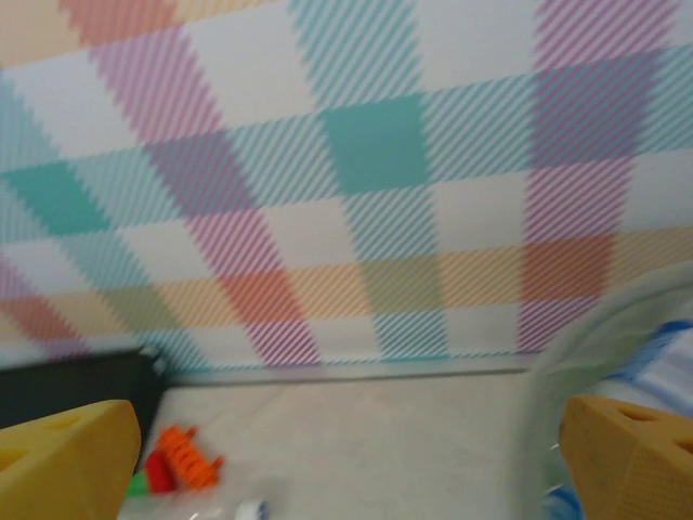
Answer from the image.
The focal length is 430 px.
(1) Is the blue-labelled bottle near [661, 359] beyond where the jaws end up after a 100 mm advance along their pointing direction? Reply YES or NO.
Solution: NO
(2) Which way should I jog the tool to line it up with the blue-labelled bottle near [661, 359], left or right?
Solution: right
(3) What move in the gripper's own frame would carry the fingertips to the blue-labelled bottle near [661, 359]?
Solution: 137 mm to the right, 47 mm down and 79 mm forward
